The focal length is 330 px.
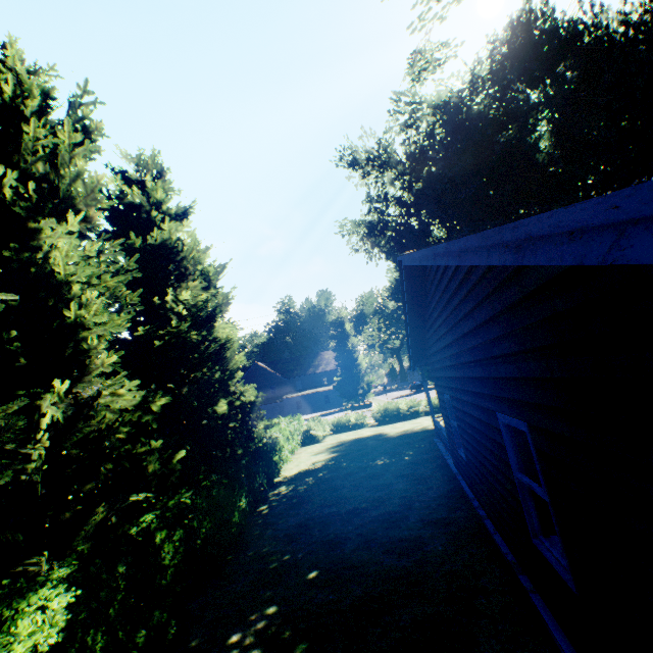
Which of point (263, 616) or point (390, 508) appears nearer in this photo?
point (263, 616)

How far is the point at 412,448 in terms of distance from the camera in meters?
15.2

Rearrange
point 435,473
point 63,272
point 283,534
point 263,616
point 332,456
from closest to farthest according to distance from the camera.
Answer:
point 263,616 < point 63,272 < point 283,534 < point 435,473 < point 332,456

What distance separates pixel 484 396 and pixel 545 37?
2024cm

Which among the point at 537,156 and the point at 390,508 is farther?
the point at 537,156

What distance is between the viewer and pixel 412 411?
83.8 ft

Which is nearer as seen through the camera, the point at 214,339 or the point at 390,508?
the point at 390,508

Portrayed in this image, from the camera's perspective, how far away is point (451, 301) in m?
5.57

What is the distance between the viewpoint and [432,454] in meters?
13.5

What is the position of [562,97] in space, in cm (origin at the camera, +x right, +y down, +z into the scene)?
(1308, -1268, 1808)

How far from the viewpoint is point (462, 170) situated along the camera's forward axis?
64.1 feet

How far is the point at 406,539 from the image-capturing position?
6.98 m

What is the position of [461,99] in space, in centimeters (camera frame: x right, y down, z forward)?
(824, -1384, 1991)

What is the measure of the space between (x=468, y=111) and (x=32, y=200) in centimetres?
2128

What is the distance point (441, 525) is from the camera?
726cm

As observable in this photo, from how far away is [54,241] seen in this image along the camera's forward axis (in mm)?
6320

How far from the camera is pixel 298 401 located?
57.6 metres

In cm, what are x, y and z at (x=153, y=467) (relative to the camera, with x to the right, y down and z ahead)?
(-334, 273, 631)

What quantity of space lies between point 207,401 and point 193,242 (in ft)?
18.3

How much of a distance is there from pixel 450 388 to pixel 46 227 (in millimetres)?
9086

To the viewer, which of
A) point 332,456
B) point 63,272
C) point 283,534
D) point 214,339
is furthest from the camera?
point 332,456

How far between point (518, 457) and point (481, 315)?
6.24ft

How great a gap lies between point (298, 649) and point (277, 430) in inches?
586
